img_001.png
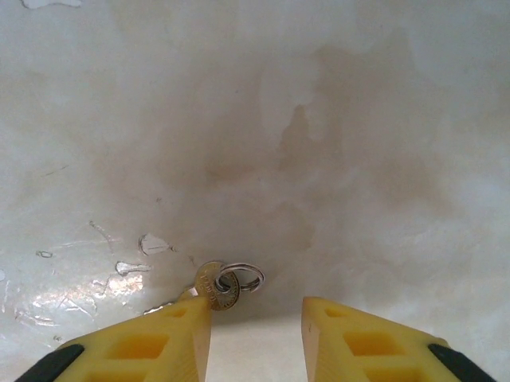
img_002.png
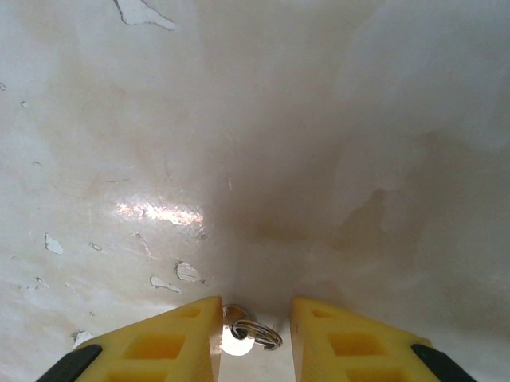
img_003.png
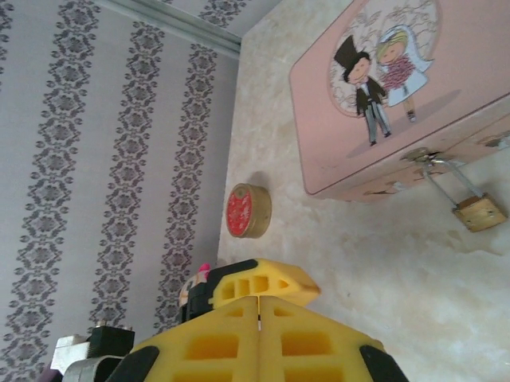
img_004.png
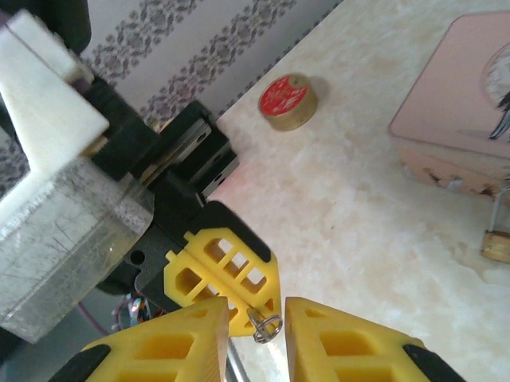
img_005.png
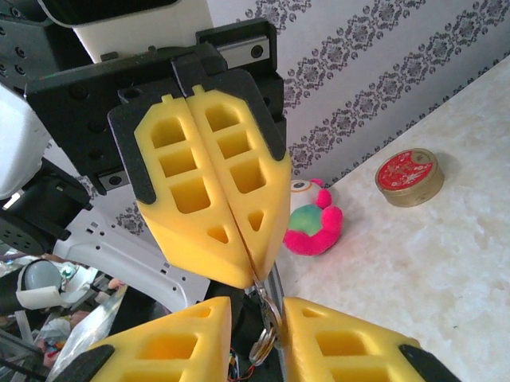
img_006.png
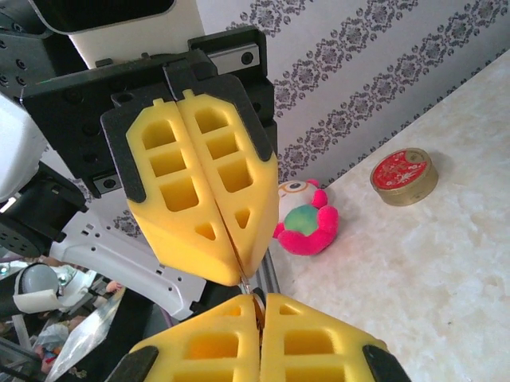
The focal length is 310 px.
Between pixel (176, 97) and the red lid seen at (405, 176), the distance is 46.3 cm.
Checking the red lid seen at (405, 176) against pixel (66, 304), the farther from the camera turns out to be pixel (66, 304).
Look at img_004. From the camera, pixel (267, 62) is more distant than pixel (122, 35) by 15.6 cm.
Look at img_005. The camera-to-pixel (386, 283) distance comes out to 43.8 cm.
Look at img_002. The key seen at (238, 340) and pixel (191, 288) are 2.3 cm apart.
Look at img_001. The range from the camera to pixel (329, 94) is 9.2 cm.
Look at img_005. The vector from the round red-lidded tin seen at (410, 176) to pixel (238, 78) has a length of 45.3 cm.
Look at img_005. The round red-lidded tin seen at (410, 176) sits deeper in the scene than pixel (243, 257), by 40.0 cm.
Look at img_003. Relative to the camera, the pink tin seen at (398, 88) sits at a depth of 25.5 cm.
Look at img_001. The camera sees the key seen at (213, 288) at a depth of 10.0 cm.
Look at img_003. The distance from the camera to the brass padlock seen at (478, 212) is 25.1 cm.
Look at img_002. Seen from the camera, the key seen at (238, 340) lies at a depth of 9.9 cm.
